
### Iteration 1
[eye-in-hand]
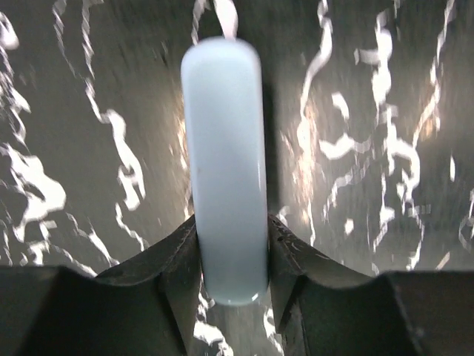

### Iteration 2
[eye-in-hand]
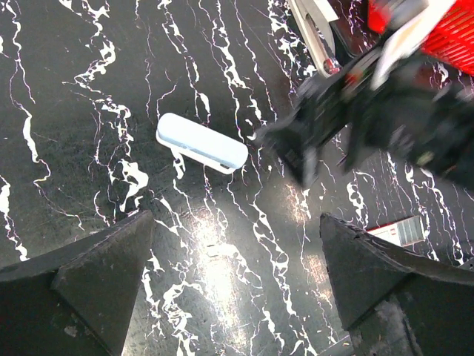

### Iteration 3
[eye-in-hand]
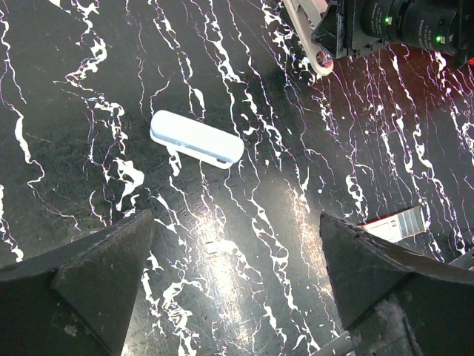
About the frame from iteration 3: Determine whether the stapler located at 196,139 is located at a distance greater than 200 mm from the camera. Yes.
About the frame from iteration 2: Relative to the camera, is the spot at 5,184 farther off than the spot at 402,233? No.
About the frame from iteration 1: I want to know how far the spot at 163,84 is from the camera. 135 mm.
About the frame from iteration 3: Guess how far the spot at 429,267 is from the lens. 77 mm.
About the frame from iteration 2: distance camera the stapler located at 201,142 317 mm.
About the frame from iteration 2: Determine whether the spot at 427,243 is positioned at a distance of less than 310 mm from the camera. No.
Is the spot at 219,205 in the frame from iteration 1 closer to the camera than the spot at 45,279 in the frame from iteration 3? No.
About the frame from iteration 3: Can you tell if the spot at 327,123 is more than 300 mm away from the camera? Yes.
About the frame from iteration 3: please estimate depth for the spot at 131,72 342 mm.
